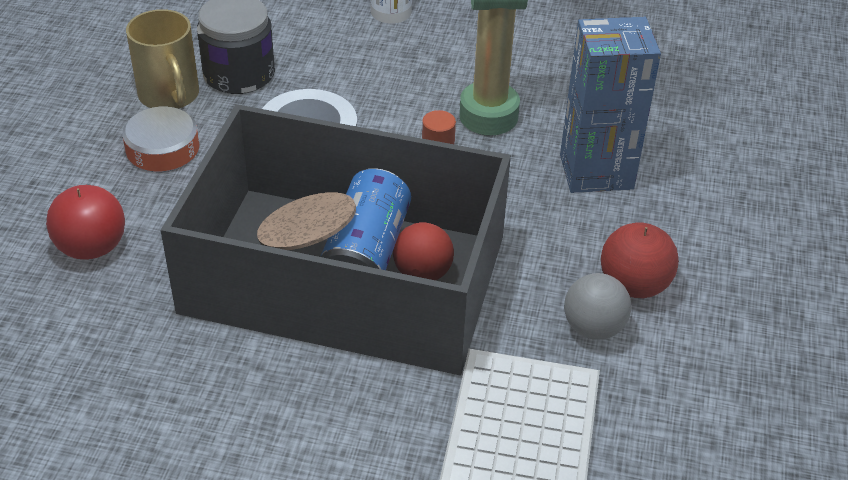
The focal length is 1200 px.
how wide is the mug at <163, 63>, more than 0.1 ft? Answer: yes
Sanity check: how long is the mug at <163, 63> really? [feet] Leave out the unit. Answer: 0.4
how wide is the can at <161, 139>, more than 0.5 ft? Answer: no
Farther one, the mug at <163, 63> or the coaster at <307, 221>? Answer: mug
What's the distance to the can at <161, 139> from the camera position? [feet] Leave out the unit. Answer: 4.5
